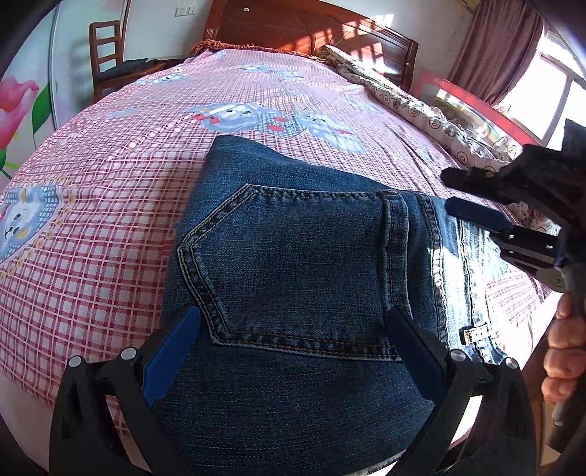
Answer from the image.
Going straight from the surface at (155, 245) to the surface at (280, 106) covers 0.38 m.
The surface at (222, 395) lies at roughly 0.08 m from the camera.
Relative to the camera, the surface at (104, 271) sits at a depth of 0.11 m.
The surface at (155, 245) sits 0.14 m from the camera.
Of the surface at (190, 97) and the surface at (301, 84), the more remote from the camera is the surface at (301, 84).
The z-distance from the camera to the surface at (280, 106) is 0.39 m.
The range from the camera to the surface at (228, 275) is 0.11 m.
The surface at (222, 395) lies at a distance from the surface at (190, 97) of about 0.47 m.
